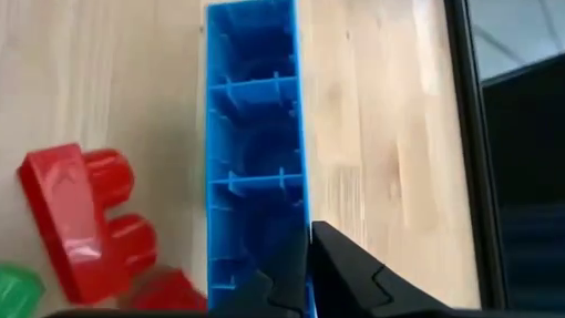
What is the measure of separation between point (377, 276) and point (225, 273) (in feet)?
0.198

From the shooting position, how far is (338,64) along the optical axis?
11.65 inches

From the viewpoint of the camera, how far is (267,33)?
5.42 inches

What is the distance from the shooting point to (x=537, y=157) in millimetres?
1188

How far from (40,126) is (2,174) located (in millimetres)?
26

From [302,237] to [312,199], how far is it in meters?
0.159

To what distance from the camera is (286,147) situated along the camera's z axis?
137 mm

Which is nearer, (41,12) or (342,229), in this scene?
(41,12)

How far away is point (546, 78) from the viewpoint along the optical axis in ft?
4.075

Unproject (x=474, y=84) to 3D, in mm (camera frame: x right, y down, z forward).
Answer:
(206, -79, 394)

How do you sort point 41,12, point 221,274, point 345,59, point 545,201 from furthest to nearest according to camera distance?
point 545,201 > point 345,59 > point 41,12 > point 221,274

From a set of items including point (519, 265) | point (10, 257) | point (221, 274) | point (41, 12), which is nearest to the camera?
point (221, 274)

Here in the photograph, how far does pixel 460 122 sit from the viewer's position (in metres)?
0.396

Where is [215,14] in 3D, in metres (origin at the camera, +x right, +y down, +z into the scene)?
(-0.024, -0.052, 0.131)

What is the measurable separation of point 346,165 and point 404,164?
75 mm

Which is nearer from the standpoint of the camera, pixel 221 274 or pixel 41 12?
pixel 221 274

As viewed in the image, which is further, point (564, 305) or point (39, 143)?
point (564, 305)

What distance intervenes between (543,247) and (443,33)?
1061 millimetres

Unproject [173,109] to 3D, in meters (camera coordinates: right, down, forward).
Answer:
(-0.062, -0.028, 0.203)

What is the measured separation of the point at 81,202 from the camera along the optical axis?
0.138 m

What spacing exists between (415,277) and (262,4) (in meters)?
0.258

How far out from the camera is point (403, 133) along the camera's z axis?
33.1 centimetres

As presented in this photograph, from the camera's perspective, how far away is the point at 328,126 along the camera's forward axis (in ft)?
0.899
